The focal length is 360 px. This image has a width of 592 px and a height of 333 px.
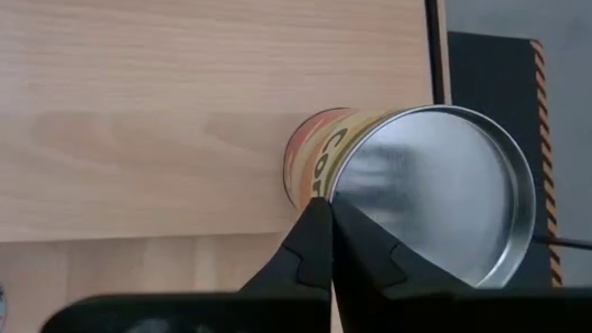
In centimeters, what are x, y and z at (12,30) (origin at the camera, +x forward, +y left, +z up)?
(20.3, 16.2, 7.7)

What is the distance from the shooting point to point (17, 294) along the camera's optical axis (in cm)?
23.0

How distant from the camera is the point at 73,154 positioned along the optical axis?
0.660 ft

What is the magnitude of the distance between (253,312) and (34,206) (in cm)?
21.2

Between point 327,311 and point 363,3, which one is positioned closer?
point 327,311

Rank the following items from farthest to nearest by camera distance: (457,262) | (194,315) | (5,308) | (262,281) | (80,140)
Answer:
(5,308)
(80,140)
(457,262)
(262,281)
(194,315)

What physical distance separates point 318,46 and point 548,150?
51.29 inches

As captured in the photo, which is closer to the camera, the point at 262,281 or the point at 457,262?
the point at 262,281

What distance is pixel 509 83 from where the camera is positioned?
48.01 inches

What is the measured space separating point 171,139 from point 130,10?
8.3 cm

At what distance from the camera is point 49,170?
0.198m

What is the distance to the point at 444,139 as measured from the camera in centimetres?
13.7

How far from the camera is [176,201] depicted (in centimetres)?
20.7

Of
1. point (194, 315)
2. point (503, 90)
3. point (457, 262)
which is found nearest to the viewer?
point (194, 315)

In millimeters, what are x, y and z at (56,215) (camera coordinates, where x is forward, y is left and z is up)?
(196, 130, -27)

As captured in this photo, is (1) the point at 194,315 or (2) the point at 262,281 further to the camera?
(2) the point at 262,281

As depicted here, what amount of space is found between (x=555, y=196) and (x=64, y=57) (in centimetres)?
143.5

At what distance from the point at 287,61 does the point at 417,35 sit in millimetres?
92

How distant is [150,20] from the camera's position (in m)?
0.216

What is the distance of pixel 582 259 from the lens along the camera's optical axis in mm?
1218

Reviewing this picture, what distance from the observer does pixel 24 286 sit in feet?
0.758

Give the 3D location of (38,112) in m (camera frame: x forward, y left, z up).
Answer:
(0.201, 0.144, 0.030)

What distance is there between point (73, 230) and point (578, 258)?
1.504 m
